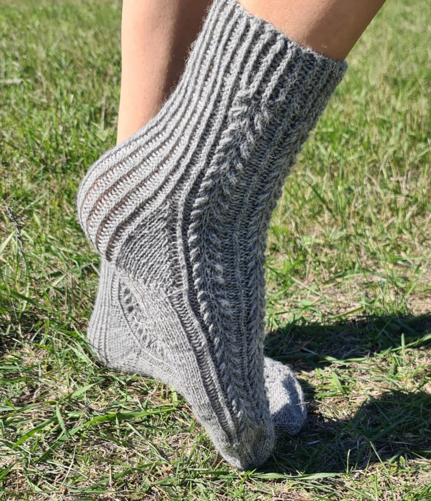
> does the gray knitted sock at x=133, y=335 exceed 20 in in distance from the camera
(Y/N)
Y.
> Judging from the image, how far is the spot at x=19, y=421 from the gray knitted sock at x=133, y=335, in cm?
13 cm.
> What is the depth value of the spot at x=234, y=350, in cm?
76 cm.
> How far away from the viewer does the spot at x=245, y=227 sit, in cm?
75 cm.
